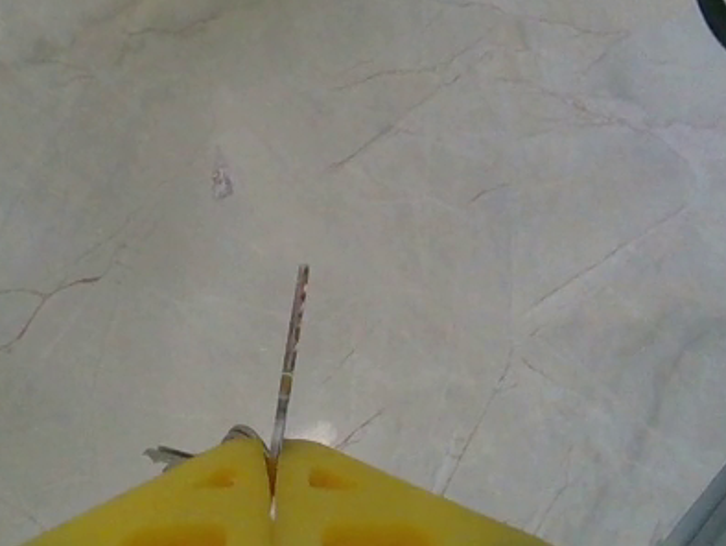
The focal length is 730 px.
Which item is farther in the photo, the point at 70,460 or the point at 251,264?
the point at 251,264

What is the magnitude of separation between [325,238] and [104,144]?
61 mm

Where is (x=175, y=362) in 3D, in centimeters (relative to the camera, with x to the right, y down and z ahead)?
(-4.1, 1.9, 15.5)

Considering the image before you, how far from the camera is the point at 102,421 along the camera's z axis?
0.144m

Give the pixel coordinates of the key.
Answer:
(290, 345)

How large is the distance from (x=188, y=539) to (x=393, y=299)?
12.7 cm

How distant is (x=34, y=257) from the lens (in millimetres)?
137

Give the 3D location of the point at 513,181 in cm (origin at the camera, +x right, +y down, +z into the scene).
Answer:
(4.6, -2.9, 23.1)

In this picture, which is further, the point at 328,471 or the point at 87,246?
the point at 87,246

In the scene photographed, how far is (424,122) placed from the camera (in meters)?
0.209

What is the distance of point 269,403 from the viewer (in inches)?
6.67

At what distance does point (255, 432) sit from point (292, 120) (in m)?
0.076

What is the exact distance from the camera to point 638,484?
257 mm

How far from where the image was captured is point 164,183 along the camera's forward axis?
15.6cm

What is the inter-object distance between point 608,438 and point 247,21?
174 mm

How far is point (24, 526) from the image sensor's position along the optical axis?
13.3cm

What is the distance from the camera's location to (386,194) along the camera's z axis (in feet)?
0.647
